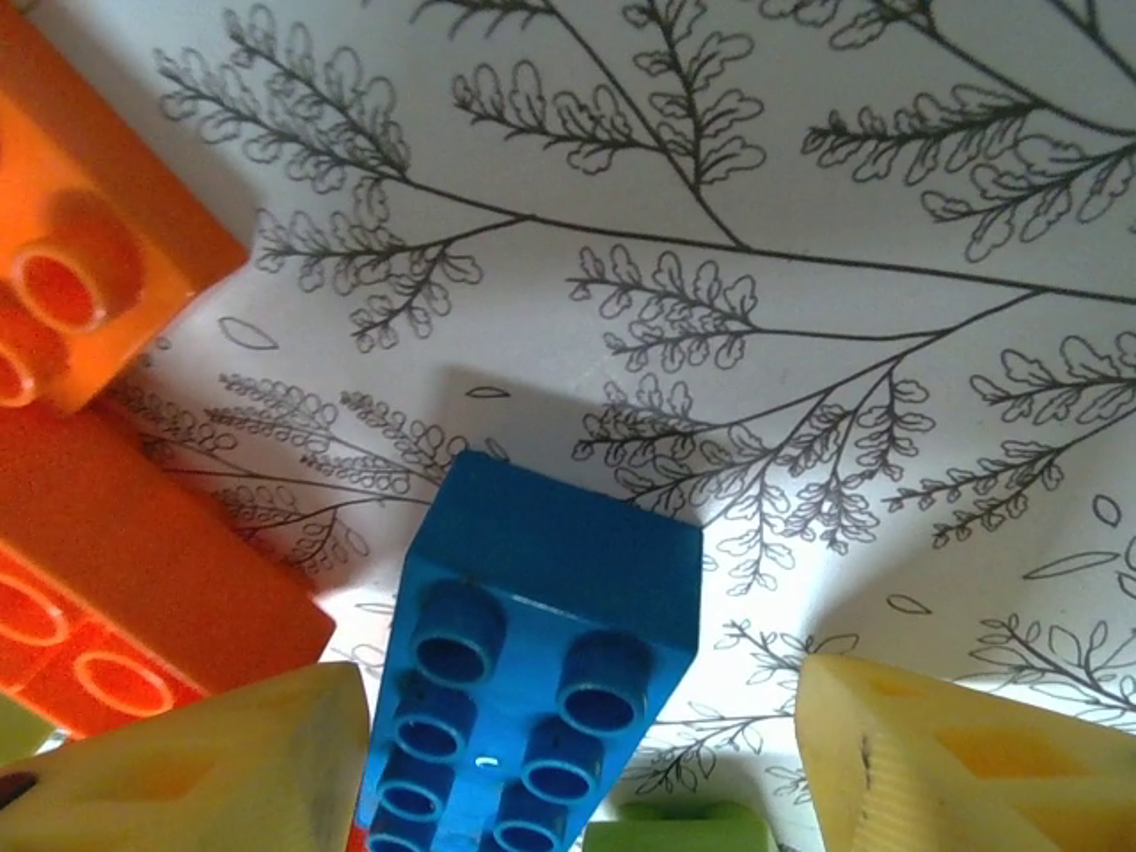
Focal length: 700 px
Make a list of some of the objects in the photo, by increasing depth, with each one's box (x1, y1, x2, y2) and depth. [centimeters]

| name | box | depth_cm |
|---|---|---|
| orange toy brick | [0, 0, 245, 412] | 6.5 |
| blue toy brick | [357, 451, 701, 852] | 7.0 |
| orange toy brick | [0, 405, 334, 737] | 7.9 |

